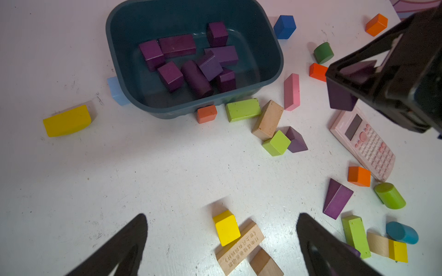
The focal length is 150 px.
How wide does the hand have to open to take the lime cube at (x=276, y=143), in centimeters?
3.9
How far does the lime cube at (x=276, y=143) sit from the pink calculator at (x=366, y=145), in centimeters?
20.8
Which one is farther, camera-wise: the pink calculator at (x=366, y=145) or the lime cube at (x=276, y=143)?
pink calculator
Quick question, how long is the pink calculator at (x=366, y=145), in centimeters?
15.2
